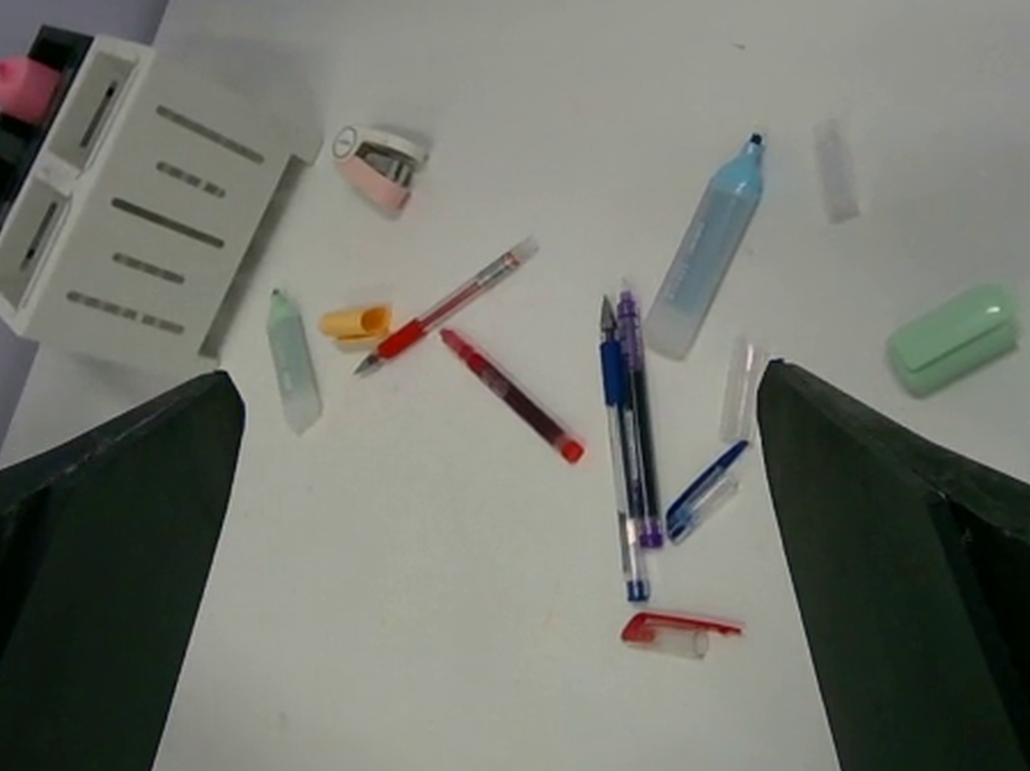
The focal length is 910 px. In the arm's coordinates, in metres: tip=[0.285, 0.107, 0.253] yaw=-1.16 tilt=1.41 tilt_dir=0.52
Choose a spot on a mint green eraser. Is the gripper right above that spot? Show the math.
Mint green eraser: at (966, 331)
Going straight down, the gripper lands at: (923, 577)
Offset right in the image ~ 0.037 m
Offset up in the image ~ 0.075 m
Image right, in the arm's axes = (cos(yaw), sin(yaw)) = (cos(-1.16), sin(-1.16)) = (0.399, -0.917)
Image up, in the arm's axes = (-sin(yaw), cos(yaw)) = (0.917, 0.399)
Move = offset right * image right + offset up * image up = 0.037 * (0.399, -0.917) + 0.075 * (0.917, 0.399) = (0.084, -0.004) m
New position = tip + move = (0.285, 0.107) + (0.084, -0.004) = (0.369, 0.103) m
Distance to move = sqrt(0.084**2 + (-0.004)**2) = 0.084 m
Lined up (within 0.02 m)? 0.084 >= 0.02, so no
